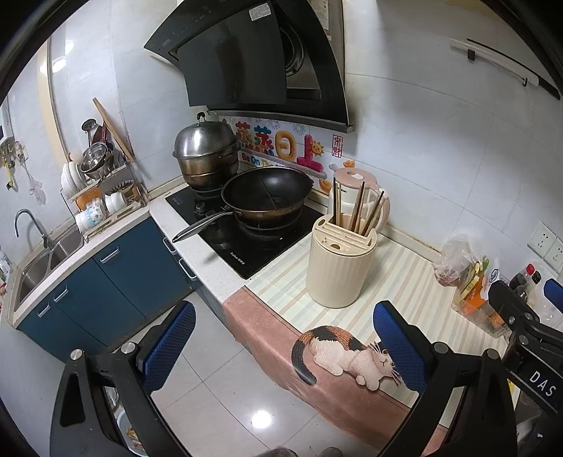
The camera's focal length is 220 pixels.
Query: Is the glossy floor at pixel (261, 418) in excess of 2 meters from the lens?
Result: No
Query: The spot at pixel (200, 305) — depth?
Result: Around 1.407 meters
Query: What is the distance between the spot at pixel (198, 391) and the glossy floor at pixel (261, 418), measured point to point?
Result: Around 0.405 meters
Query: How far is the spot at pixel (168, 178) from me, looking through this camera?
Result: Around 1.063 meters
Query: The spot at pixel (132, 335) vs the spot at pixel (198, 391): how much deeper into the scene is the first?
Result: Around 0.211 meters
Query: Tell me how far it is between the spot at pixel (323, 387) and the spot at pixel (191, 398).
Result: Around 1.031 meters
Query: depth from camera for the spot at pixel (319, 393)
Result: Around 0.390 meters
